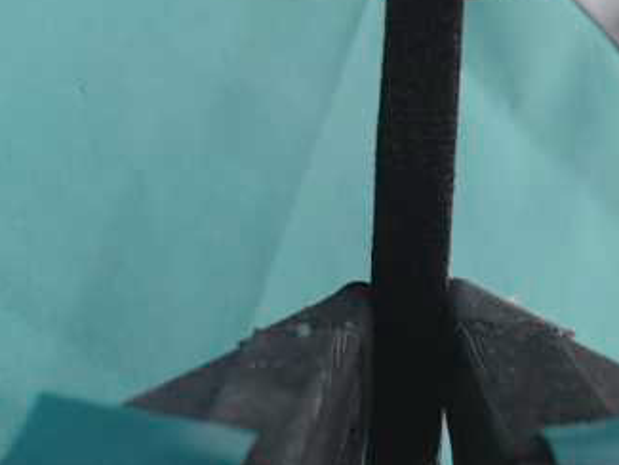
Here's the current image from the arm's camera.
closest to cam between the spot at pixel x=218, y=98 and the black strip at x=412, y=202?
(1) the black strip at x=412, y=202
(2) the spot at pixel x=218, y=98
(1) the black strip at x=412, y=202
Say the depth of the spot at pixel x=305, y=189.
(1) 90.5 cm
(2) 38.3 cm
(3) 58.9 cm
(2) 38.3 cm
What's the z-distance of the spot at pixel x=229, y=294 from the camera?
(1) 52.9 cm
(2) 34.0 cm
(2) 34.0 cm
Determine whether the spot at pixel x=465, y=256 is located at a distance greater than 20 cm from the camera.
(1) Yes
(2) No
(1) Yes
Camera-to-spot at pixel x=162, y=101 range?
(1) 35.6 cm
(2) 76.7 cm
(1) 35.6 cm
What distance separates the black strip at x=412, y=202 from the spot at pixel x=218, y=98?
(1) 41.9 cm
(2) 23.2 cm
(2) 23.2 cm
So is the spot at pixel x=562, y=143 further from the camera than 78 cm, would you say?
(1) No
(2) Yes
(1) No
